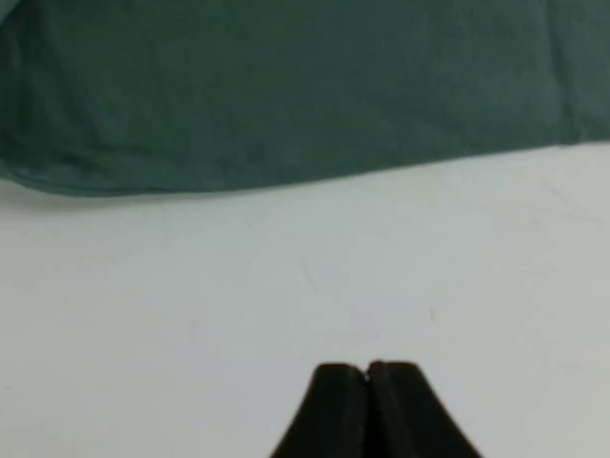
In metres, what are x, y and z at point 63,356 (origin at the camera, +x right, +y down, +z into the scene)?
(-0.077, 0.040, 0.294)

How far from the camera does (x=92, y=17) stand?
0.951ft

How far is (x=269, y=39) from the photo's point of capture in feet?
0.91

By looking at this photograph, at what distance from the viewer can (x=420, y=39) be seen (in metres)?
0.27

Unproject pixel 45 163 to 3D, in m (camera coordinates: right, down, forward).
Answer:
(-0.083, -0.021, 0.294)

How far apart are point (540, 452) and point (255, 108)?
0.13m

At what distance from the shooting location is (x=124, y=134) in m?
0.29

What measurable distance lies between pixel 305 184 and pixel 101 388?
0.300ft

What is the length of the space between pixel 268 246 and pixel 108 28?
0.09 metres

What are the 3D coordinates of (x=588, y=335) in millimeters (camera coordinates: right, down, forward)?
(82, 31, 261)

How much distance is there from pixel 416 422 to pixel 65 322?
0.22 metres

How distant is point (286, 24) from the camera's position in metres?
0.28

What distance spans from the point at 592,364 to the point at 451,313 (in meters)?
0.04

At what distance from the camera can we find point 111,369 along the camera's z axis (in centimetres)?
29.1

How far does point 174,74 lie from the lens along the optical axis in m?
0.28

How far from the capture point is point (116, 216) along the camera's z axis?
0.29 metres

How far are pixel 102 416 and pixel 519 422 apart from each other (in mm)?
129

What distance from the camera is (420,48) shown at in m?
0.27
